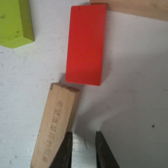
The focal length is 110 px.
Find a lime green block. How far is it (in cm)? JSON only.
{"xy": [11, 12], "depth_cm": 10.7}
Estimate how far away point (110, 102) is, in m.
0.097
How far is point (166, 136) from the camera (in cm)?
8.7
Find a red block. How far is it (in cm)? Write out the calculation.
Pixel: (85, 44)
Endpoints: (68, 42), (104, 45)
Apparent span = √((104 - 68)² + (45 - 42)²) = 36 px
Real span ≈ 3.0 cm
Depth = focal length · real span / apparent span = 110 · 3.0 / 36 = 9.2 cm
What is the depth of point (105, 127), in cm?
9.8
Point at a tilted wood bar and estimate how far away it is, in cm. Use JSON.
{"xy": [55, 125], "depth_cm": 9.4}
